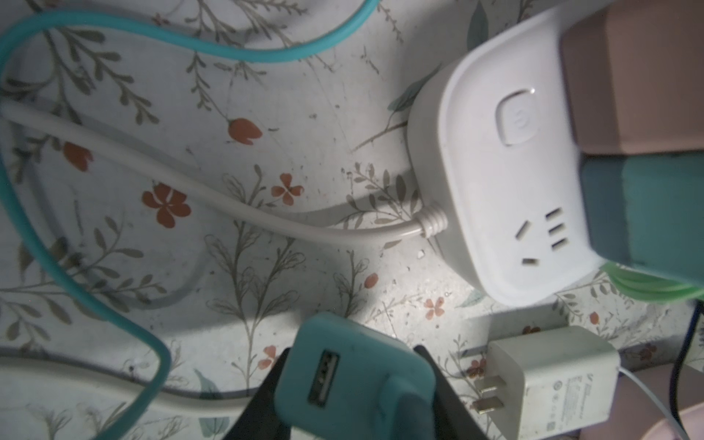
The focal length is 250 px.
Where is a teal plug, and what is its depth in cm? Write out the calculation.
Position in the image: (355, 388)
Edges: (286, 360), (432, 415)
Apparent size = √((432 - 286)² + (415 - 360)²) = 156 px
Actual size ≈ 3.9 cm
Distance = focal length × actual size / apparent size = 250 × 3.9 / 156 = 6.2 cm
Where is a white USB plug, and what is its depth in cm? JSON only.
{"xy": [548, 385], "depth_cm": 12.1}
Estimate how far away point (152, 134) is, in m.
0.091
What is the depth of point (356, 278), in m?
0.118
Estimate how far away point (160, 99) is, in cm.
8.9
